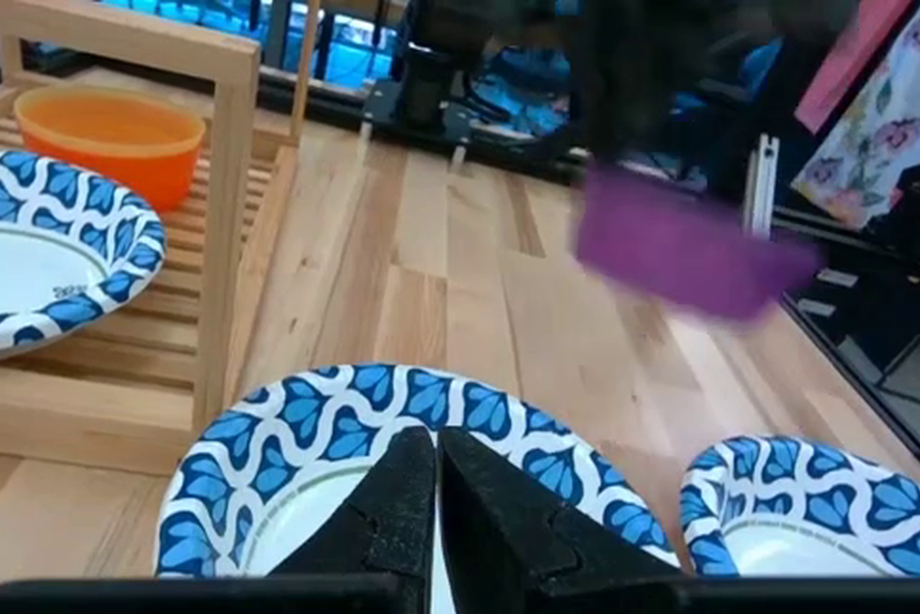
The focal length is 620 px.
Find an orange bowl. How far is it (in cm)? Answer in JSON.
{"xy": [113, 149], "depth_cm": 37.5}
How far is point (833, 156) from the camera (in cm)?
339.8
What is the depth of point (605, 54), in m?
0.309
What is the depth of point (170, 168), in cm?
39.8
